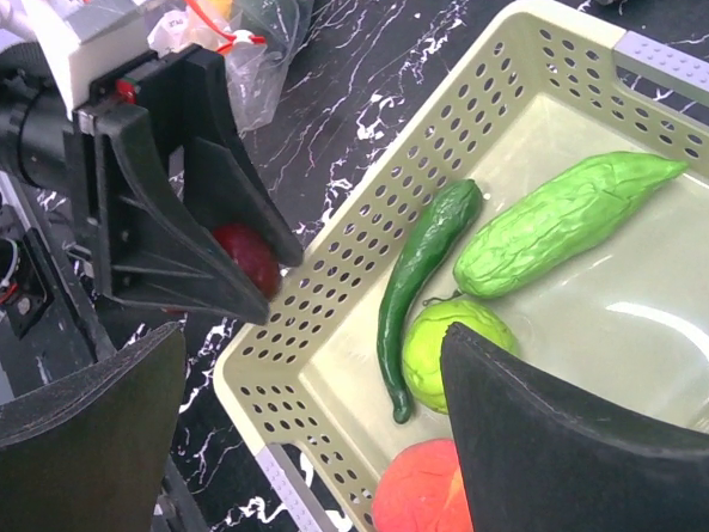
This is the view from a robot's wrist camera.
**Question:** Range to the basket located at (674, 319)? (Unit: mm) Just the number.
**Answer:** 276

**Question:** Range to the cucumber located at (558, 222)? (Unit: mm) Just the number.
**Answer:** 280

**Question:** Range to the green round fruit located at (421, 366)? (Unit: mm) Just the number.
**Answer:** 279

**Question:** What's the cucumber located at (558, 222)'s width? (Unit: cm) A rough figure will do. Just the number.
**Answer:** 4

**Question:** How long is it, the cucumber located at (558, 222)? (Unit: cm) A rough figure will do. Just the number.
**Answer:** 12

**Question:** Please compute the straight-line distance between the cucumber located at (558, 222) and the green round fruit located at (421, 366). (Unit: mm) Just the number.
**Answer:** 108

